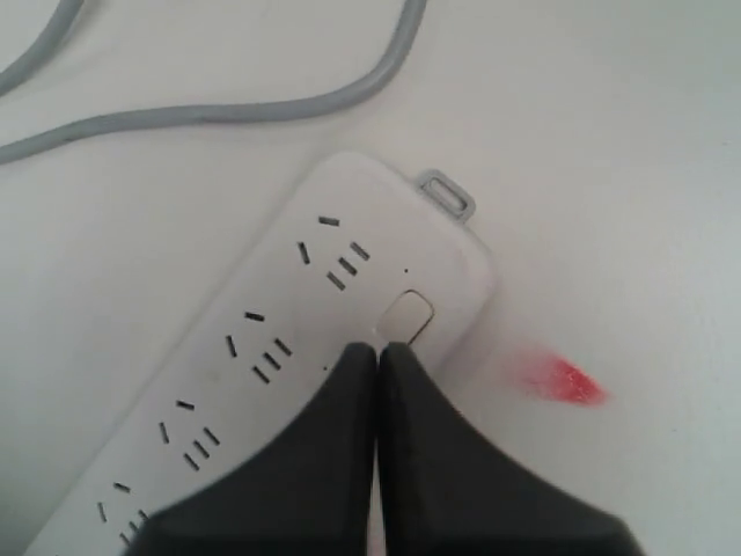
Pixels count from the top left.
Shift needed to aim at the power strip, excluding any forward motion (cm)? Digits only. Count right and down as positive. (-0.3, -0.9)
How deep is the power strip relative to the fingertips, in the gripper's pointing direction (cm)? Digits only. 6.8
